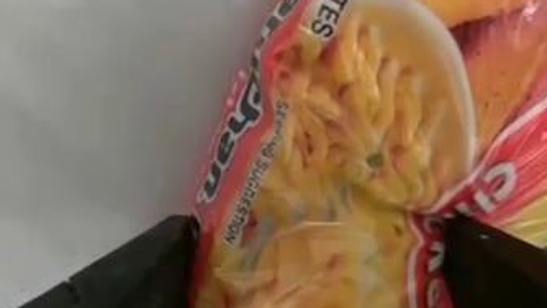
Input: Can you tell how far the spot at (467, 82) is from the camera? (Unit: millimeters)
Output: 94 millimeters.
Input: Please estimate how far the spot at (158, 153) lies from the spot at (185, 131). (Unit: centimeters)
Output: 0.7 centimeters.
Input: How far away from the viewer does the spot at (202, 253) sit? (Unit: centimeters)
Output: 9.9 centimeters.
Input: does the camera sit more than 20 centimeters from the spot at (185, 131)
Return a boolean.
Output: False
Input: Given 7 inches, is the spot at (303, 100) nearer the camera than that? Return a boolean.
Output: True
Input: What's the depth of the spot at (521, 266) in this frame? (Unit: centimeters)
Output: 8.0 centimeters.
